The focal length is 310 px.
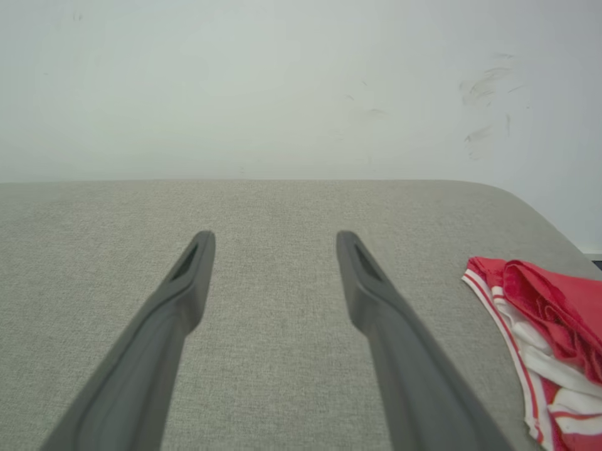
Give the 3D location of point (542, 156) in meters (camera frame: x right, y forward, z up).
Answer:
(0.480, 0.641, 0.139)

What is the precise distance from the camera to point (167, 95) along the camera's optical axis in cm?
57.6

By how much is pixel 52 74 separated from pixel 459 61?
0.770 meters

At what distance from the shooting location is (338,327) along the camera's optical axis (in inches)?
10.35

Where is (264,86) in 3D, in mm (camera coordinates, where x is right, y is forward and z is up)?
(-68, 570, 262)

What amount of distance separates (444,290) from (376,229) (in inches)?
4.14

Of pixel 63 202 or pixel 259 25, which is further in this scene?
pixel 259 25

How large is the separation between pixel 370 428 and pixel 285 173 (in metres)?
0.527

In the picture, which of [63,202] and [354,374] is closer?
[354,374]

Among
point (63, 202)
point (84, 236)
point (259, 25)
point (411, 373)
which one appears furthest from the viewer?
point (259, 25)

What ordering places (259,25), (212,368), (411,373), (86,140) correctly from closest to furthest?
(411,373)
(212,368)
(259,25)
(86,140)

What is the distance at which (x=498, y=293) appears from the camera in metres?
0.282

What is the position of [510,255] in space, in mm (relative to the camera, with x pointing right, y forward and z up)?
(228, 351, -33)

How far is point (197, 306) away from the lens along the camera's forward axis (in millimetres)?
85

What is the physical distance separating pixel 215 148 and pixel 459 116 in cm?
48.2

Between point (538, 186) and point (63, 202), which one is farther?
point (538, 186)

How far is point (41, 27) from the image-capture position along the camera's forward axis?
1.657 ft

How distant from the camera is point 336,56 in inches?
21.43

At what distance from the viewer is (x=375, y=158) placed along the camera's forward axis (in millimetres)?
647

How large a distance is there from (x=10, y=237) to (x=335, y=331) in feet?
1.371

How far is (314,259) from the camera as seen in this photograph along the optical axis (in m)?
0.328

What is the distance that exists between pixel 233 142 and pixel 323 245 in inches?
14.92

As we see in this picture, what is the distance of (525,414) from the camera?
21.6 centimetres
